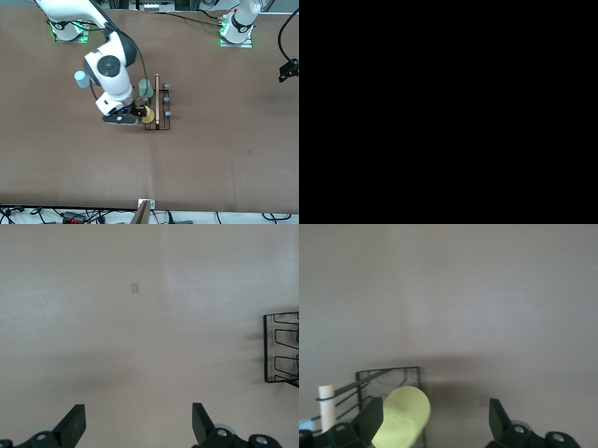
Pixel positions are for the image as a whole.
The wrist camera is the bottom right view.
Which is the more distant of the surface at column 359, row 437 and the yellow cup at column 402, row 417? the yellow cup at column 402, row 417
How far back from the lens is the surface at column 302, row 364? 38.2 centimetres
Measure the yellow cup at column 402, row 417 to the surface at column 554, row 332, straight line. 30.6 centimetres
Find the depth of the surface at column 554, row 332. 34.3 centimetres
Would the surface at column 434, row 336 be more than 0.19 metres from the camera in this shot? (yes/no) yes
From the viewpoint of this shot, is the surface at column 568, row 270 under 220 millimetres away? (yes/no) no
